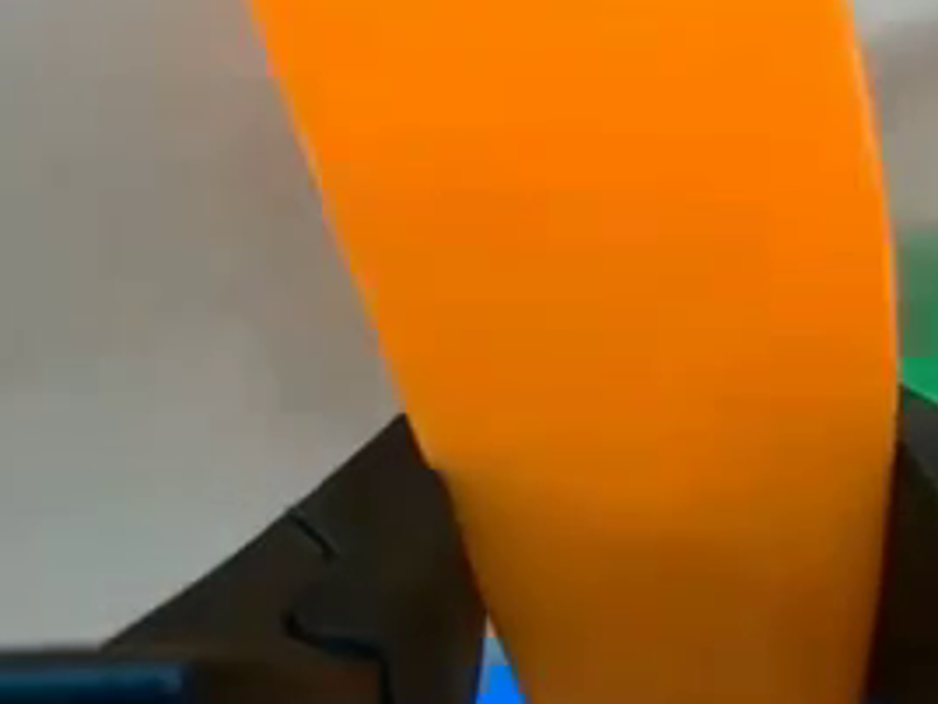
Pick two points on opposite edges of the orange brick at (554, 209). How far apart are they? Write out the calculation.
True size ~ 3.5 cm
Opposite edges: (360, 281), (865, 95)
Size in the image = sqrt((865 - 360)**2 + (281 - 95)**2) = 538 px
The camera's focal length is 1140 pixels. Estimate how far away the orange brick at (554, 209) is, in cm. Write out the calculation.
Distance = focal length * true size / size in the image = 1140 * 3.5 / 538 = 7.4 cm
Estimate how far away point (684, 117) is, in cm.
7.2
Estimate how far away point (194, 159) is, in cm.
12.9
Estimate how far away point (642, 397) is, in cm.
7.9
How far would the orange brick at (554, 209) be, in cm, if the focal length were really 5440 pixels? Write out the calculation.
Distance = focal length * true size / size in the image = 5440 * 3.5 / 538 = 35.4 cm
